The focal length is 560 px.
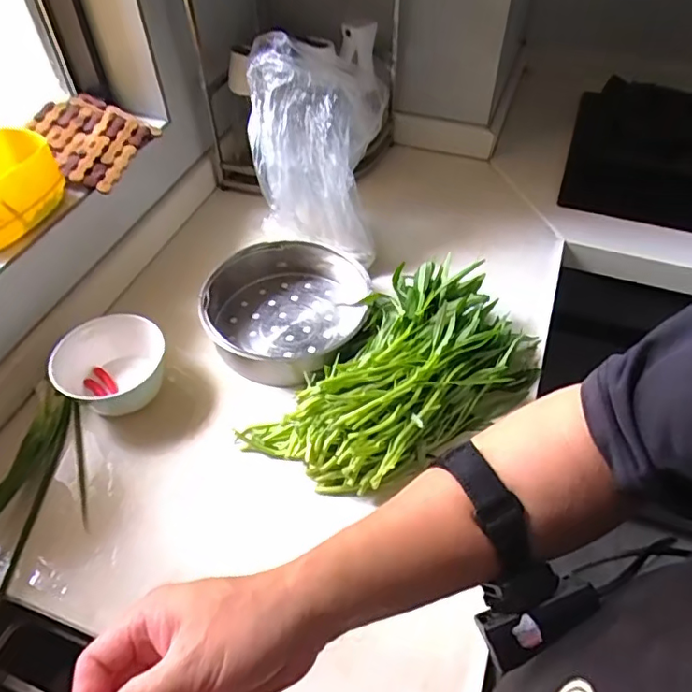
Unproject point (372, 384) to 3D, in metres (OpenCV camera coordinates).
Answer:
(0.029, 0.042, 0.605)

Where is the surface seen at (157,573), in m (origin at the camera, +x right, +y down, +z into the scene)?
(-0.188, 0.227, 0.562)

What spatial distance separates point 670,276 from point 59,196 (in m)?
0.838

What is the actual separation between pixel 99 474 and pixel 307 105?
20.52 inches

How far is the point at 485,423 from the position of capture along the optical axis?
25.98 inches

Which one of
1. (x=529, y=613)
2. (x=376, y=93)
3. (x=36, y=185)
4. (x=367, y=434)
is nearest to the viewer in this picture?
(x=529, y=613)

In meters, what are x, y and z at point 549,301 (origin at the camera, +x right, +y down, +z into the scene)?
(0.274, -0.060, 0.759)

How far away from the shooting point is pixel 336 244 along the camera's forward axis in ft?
2.610

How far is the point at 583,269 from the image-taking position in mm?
877

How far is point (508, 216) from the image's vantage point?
36.89 inches

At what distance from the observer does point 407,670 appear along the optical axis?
19.69 inches

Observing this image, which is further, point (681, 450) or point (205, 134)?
point (205, 134)

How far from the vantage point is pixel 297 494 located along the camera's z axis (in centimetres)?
61.4

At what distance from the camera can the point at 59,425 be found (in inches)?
27.14

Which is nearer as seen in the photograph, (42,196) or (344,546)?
(344,546)

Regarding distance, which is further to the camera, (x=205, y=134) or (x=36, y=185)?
(x=205, y=134)

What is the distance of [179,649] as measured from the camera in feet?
0.932

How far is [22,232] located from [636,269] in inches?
32.61

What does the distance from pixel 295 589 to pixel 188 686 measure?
0.223 ft

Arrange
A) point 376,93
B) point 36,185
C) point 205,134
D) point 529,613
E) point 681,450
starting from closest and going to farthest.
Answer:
point 681,450 < point 529,613 < point 36,185 < point 376,93 < point 205,134

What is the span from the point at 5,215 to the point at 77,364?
0.185 metres

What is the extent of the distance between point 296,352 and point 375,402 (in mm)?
187

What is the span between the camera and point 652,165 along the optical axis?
1024 mm
